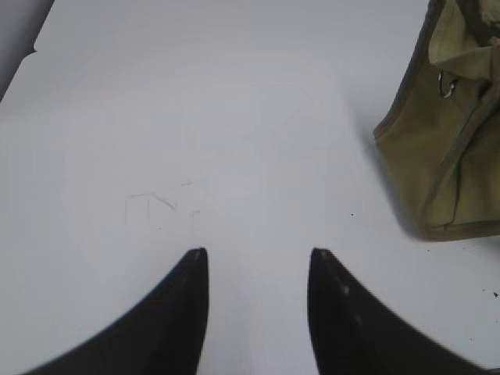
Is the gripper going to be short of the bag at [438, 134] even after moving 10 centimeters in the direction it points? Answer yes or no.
Yes.
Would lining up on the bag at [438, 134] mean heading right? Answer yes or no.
Yes.
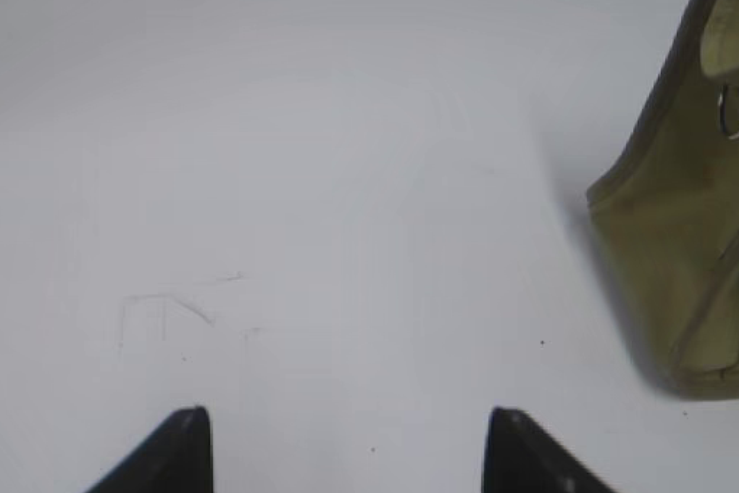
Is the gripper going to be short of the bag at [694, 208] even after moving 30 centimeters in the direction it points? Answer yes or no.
No.
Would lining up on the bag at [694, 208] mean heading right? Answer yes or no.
Yes.
